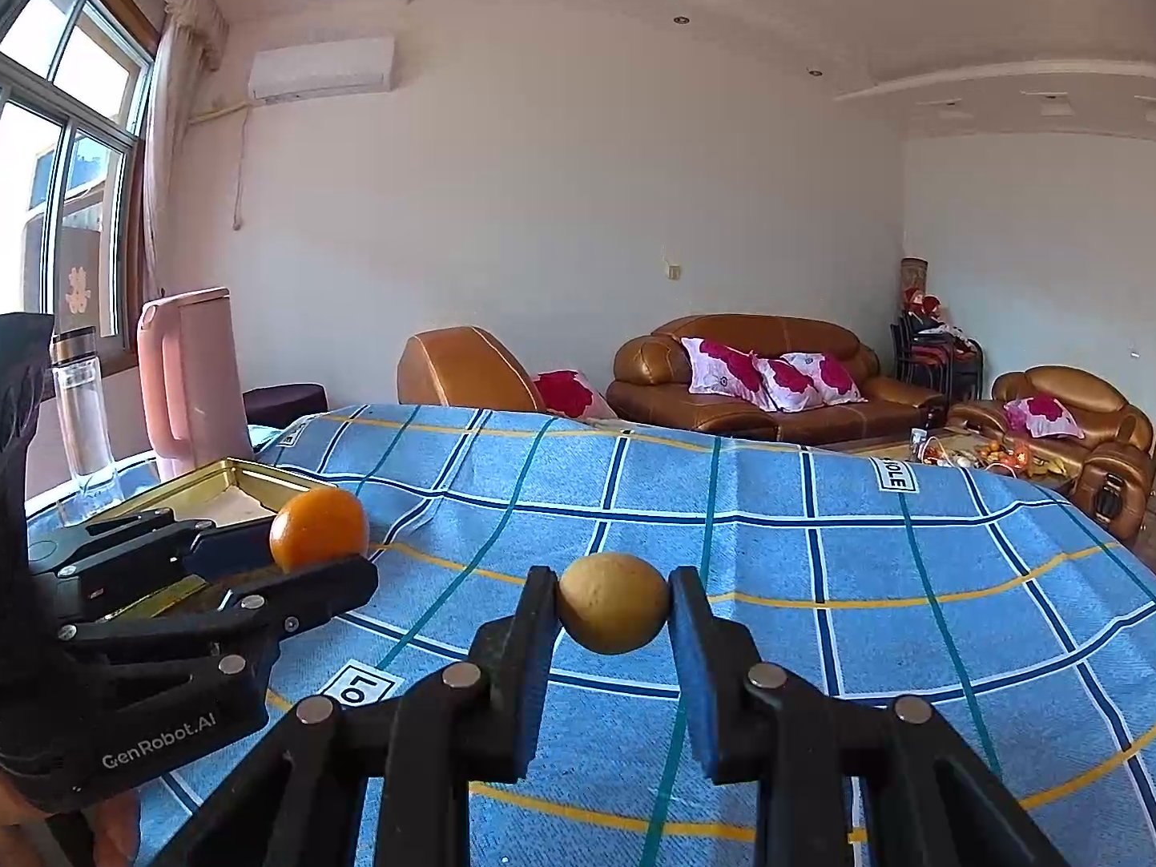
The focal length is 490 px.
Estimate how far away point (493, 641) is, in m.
0.090
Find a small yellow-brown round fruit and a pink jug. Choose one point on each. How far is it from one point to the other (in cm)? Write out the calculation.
Small yellow-brown round fruit: pixel (613, 602), depth ≈ 10.8 cm
Pink jug: pixel (191, 384), depth ≈ 39.0 cm
Difference across the image ≈ 47.0 cm
Depth difference = 39.0 - 10.8 = 28.2 cm
Straight-line distance = √(difference across the image² + depth difference²) = √(47.0² + 28.2²) = 54.8 cm
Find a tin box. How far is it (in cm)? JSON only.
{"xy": [227, 484], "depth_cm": 38.6}
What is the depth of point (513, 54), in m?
2.058
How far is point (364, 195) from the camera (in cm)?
204.4
